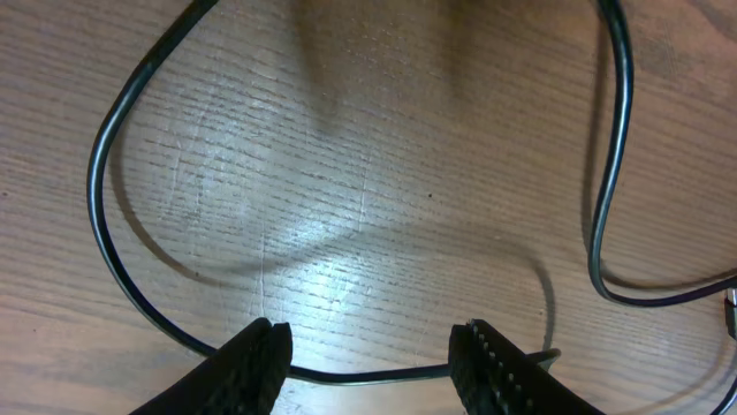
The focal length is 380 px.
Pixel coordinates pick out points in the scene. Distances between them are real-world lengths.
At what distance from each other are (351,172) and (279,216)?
0.036 m

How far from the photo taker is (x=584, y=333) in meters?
0.211

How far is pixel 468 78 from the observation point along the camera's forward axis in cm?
13.4

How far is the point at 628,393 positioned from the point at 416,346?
0.159 m

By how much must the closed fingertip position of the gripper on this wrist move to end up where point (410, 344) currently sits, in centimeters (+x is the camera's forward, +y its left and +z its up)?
(10.7, -2.2, -4.0)

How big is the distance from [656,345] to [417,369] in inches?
5.73

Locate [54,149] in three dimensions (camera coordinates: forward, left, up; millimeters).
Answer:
(134, 115, 21)

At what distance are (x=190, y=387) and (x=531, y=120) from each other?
13.9cm

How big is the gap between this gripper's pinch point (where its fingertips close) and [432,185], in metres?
0.078

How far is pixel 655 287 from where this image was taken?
0.647 ft

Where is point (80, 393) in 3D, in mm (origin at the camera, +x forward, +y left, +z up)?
(200, 157, -100)

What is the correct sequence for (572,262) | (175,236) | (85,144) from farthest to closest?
(572,262) → (175,236) → (85,144)

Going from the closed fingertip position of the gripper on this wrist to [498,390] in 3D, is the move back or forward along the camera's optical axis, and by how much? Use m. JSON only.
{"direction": "back", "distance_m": 0.020}

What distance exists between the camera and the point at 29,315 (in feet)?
0.561

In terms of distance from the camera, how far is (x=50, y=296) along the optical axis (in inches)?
6.57

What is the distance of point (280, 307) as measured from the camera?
0.181 m

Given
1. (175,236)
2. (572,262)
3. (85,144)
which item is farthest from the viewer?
(572,262)

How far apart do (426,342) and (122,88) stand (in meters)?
0.179

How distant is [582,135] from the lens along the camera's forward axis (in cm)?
14.9

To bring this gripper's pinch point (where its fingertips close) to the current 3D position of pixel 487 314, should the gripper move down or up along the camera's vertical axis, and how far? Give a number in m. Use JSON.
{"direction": "down", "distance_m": 0.022}

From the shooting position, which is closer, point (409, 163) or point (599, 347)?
point (409, 163)

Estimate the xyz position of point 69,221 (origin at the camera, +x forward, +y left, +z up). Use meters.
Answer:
(0.149, 0.121, -0.006)

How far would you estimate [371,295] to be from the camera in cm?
18.2

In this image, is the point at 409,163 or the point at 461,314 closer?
the point at 409,163

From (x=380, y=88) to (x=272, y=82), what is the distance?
3.8 centimetres

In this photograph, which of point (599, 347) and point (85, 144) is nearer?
point (85, 144)

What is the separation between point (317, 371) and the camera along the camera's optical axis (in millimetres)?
207
